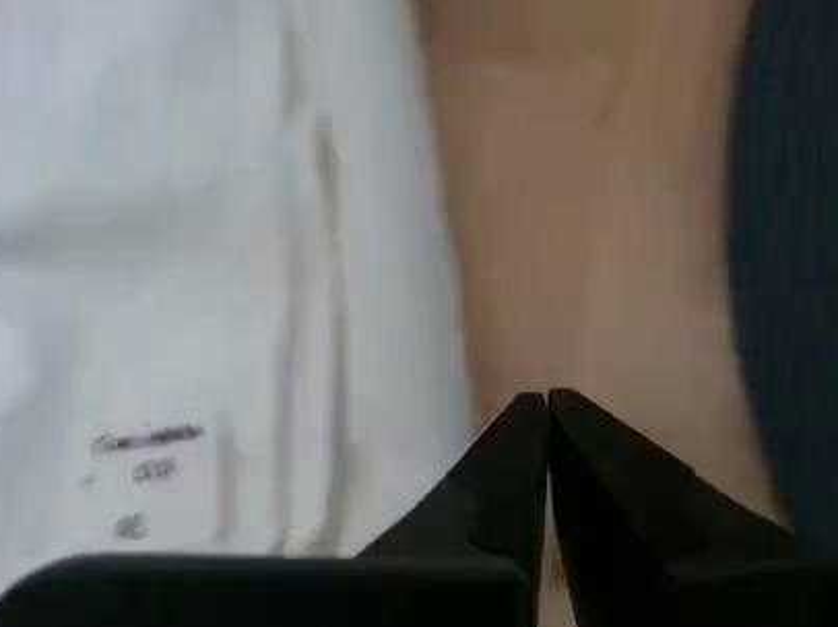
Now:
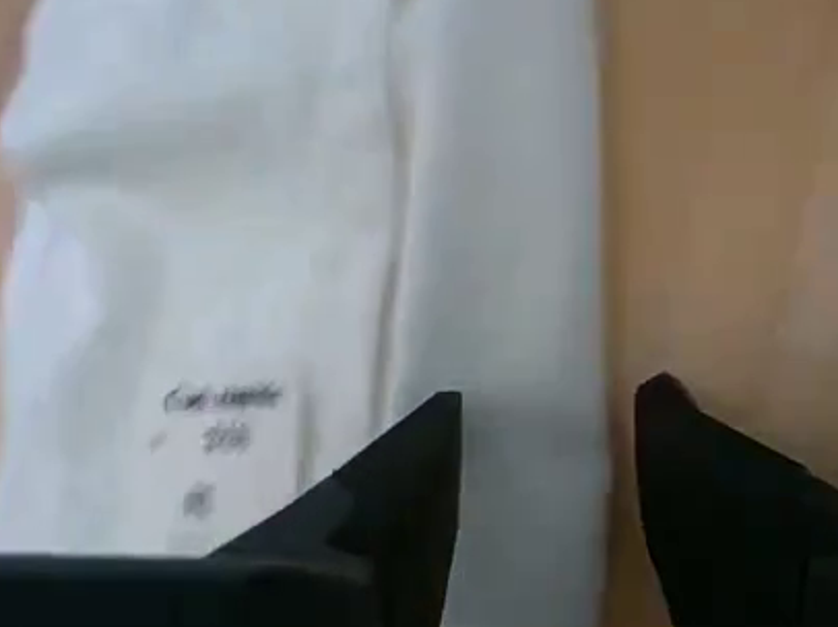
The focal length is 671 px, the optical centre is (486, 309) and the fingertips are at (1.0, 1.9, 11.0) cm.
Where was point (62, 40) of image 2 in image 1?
out of view
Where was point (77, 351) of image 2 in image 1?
[1, 406]
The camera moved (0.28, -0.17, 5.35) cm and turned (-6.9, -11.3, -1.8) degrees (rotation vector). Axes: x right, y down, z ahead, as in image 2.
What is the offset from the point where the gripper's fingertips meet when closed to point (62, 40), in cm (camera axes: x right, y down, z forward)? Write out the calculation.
Same point in image 1: out of view, so can't triangulate
Depth by eye ≈ 18.9 cm
Right of the camera ≈ -12.1 cm
Down from the camera ≈ -7.7 cm
From the fingertips = (right, down, depth) - fingertips = (-12.1, -7.7, 18.9) - (1.0, 1.9, 11.0) = (-13.1, -9.6, 7.9) cm
Between the fingers? no
